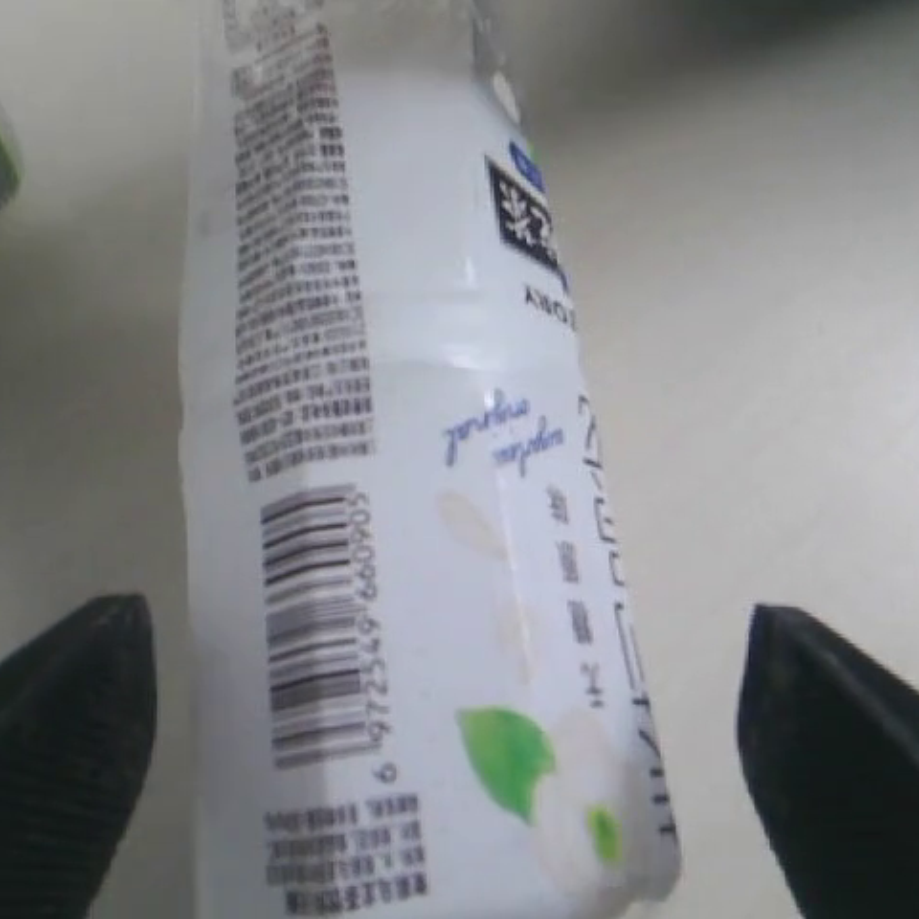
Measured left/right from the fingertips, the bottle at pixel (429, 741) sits 4 mm left.
